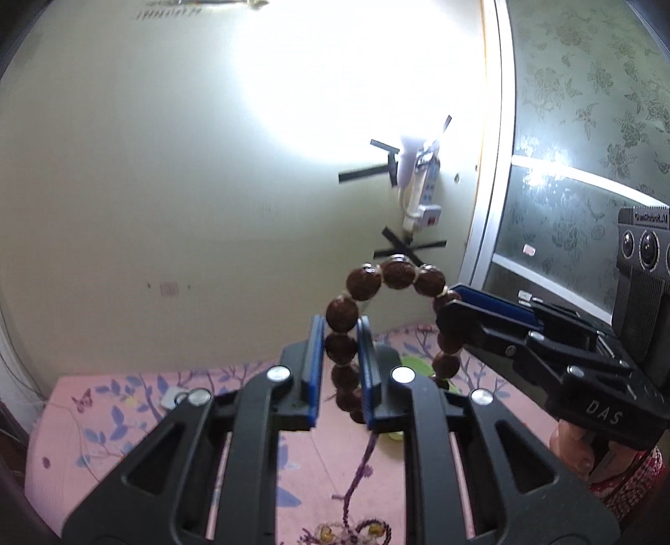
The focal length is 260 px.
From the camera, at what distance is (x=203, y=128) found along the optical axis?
330 millimetres

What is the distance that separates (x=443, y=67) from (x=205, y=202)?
61.7 centimetres

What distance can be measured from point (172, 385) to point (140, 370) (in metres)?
0.094

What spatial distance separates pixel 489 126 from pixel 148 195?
827 mm

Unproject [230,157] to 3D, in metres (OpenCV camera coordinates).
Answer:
(-0.175, -0.177, 0.370)

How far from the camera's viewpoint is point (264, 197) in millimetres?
422

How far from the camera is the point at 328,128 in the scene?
0.422 meters

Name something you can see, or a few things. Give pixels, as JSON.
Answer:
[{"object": "pink floral-cloth counter", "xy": [125, 439]}, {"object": "brown carved-bead bracelet", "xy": [369, 318]}, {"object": "purple cord tassel", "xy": [356, 481]}]

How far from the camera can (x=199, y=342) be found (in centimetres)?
46.7

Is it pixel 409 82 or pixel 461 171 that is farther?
pixel 461 171

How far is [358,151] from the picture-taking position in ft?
1.516

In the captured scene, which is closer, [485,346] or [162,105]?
[485,346]

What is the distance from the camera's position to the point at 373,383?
75 millimetres

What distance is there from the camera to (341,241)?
0.520 m

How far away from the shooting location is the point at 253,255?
0.452 meters

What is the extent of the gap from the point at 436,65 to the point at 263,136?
454mm

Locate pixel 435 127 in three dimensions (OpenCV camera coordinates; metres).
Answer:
(0.229, -0.325, 0.512)

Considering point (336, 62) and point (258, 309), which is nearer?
point (336, 62)
